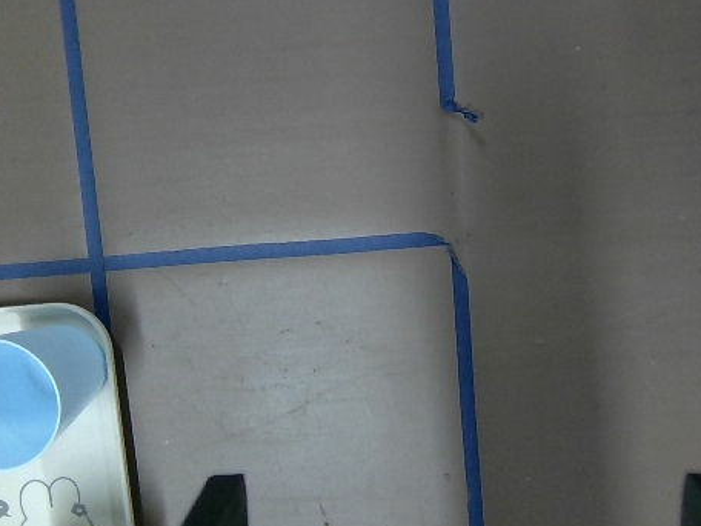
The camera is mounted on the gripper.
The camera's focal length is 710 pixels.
(1) What's the distance between the gripper's fingertips and the blue cup? In cm, please. Just the number.
Solution: 40.7
